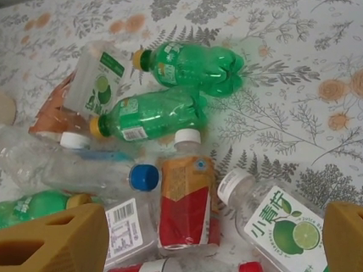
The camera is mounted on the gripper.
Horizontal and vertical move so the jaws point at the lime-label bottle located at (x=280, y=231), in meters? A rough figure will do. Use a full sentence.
The sideways and vertical offset from the gripper's axis to the lime-label bottle located at (x=280, y=231) is 0.06 m to the right and 0.17 m down.
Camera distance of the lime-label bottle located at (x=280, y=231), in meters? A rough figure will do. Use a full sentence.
The lime-label bottle located at (x=280, y=231) lies at roughly 0.30 m from the camera.
